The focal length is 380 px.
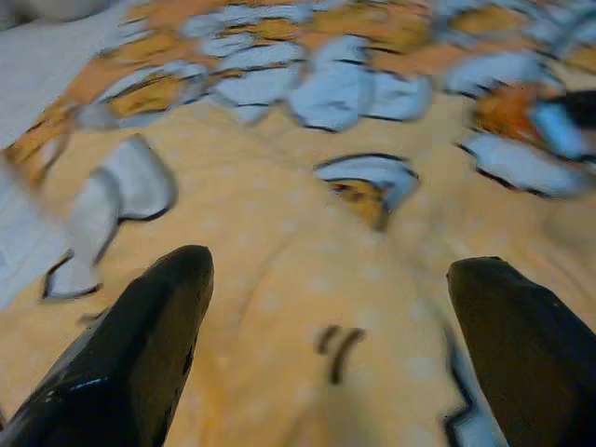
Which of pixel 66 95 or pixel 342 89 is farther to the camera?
pixel 66 95

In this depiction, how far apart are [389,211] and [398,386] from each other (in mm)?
170

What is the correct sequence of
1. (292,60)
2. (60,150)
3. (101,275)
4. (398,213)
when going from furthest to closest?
1. (292,60)
2. (60,150)
3. (398,213)
4. (101,275)

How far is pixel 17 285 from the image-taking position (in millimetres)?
322

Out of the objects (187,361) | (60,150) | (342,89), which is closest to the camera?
(187,361)

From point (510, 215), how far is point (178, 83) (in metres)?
0.48

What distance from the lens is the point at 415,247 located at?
0.29 metres

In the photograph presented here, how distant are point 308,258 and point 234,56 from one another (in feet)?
1.66

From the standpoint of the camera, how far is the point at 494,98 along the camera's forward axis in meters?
0.40

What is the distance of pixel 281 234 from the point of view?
0.751 ft

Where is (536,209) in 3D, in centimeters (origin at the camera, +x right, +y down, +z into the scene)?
(19.0, -1.3, 30.4)

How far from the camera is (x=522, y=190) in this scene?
319 millimetres

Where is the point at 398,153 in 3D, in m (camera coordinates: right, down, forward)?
(0.090, -0.067, 0.354)

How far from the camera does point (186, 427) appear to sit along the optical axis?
0.705 ft

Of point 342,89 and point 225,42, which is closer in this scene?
point 342,89

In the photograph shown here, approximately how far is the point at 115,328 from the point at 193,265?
3.0 cm

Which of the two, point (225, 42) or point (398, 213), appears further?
point (225, 42)

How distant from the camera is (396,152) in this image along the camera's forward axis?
1.162 feet

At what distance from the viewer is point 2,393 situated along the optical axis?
0.813 ft

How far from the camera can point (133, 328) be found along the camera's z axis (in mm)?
64

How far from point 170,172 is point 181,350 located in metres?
0.23

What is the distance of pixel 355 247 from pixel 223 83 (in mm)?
414

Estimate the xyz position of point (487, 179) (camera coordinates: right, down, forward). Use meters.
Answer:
(0.164, -0.040, 0.332)
